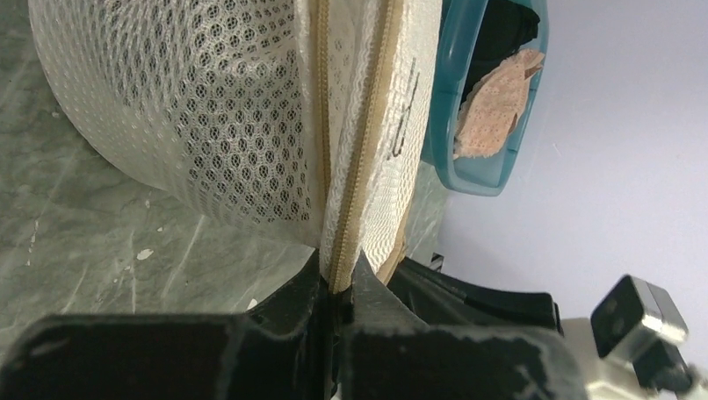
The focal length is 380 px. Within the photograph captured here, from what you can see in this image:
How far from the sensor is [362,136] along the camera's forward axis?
0.299ft

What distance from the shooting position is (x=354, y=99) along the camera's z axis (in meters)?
0.089

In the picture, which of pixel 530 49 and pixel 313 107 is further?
pixel 530 49

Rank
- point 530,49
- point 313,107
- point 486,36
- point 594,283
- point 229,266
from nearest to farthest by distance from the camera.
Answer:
1. point 313,107
2. point 229,266
3. point 486,36
4. point 530,49
5. point 594,283

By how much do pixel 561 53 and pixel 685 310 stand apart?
412 millimetres

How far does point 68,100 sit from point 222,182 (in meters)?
0.078

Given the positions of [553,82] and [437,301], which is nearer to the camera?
[437,301]

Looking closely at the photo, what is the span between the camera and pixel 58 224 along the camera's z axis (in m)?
0.166

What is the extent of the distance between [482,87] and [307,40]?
41.4cm

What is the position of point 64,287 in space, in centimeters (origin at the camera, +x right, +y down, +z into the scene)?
(-13.4, 4.1, 17.5)

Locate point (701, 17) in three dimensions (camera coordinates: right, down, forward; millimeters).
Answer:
(455, -238, 490)

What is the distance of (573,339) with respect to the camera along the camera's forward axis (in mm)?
225

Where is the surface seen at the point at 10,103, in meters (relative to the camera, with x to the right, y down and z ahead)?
(-0.128, -0.036, 0.143)

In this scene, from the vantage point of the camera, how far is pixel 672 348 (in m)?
0.186

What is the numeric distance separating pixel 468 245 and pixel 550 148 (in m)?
0.210

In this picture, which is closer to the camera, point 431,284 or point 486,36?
point 431,284

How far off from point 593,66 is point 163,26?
0.623 metres

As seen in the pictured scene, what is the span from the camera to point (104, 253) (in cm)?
18.6

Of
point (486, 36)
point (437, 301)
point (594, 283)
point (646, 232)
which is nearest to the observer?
point (437, 301)

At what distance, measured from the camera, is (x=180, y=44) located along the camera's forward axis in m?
0.108

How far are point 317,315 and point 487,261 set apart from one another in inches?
25.01

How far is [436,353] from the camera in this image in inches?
1.26

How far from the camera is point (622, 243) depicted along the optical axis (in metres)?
0.552
